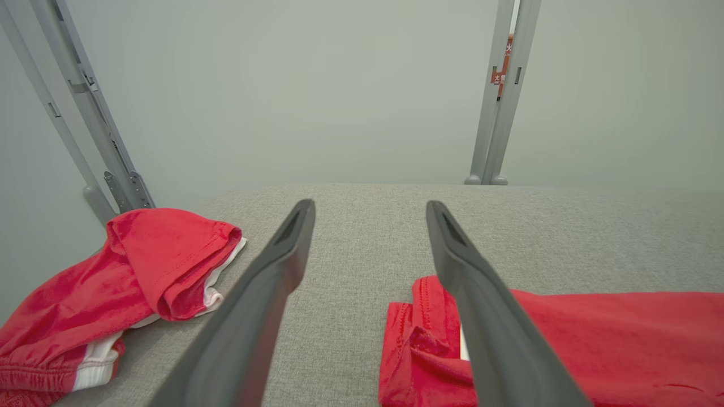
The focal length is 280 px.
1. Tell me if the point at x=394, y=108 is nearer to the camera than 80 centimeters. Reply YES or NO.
YES
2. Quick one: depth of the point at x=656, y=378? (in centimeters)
approx. 15.3 centimeters
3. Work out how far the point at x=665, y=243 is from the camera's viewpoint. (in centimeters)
approx. 27.8 centimeters
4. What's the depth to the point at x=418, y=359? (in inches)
approx. 6.7 inches
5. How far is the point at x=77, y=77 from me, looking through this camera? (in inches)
approx. 26.0 inches
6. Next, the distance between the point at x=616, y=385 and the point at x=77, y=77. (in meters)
approx. 1.079 meters
